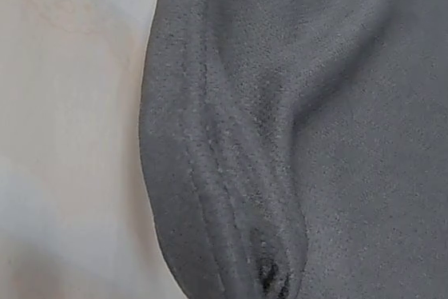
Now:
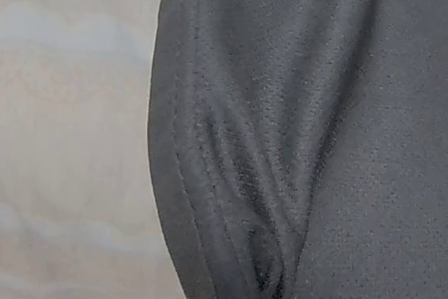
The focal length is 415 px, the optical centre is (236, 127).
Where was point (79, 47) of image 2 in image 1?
out of view
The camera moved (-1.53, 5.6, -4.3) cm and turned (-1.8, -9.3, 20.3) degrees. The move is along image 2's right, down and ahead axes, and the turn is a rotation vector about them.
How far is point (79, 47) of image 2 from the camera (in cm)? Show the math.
Same point in image 1: out of view, so can't triangulate
Depth by eye ≈ 13.5 cm
